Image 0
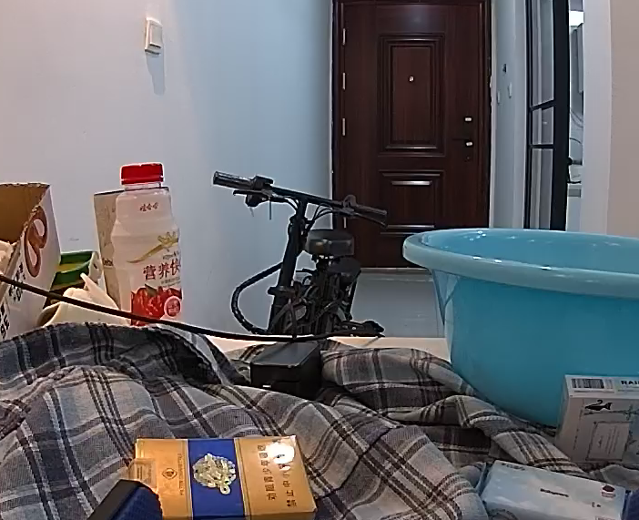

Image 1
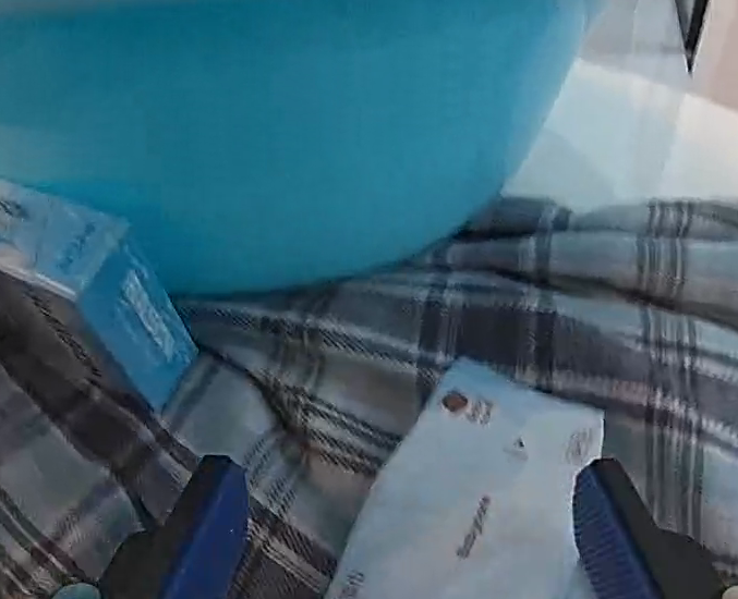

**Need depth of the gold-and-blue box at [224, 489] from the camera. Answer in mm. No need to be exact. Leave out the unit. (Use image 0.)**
242

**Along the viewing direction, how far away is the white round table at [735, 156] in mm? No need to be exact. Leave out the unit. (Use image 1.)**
279

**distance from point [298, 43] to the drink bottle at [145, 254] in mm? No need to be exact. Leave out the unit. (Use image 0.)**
2778

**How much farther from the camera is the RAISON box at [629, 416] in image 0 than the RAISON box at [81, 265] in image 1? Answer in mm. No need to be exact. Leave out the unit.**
155

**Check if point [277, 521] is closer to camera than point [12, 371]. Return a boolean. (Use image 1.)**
true

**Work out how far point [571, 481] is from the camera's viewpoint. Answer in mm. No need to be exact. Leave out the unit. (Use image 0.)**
255

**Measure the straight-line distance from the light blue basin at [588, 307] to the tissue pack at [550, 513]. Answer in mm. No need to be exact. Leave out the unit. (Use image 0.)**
126

